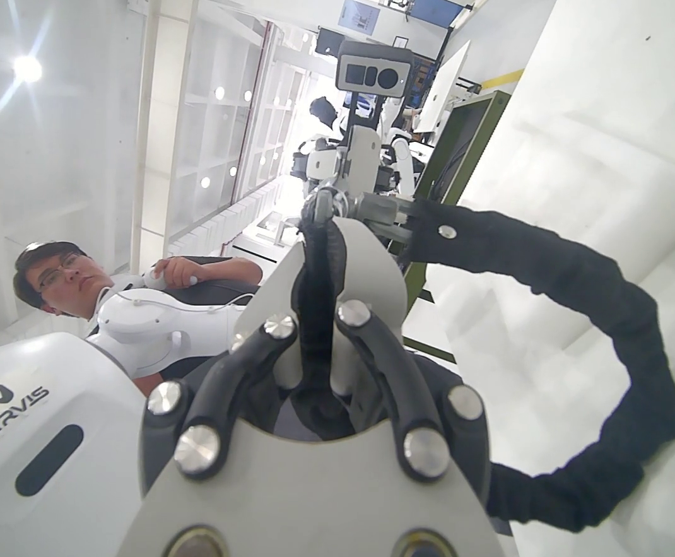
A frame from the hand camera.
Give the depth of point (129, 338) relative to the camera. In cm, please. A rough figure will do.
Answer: 45 cm
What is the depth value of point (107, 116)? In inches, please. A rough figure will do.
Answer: 130 in
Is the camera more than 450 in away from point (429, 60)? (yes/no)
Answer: No
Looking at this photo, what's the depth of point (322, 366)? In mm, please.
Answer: 116 mm
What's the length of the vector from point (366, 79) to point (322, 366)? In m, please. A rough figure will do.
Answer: 0.24 m
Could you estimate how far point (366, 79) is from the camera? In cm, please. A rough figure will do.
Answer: 25 cm
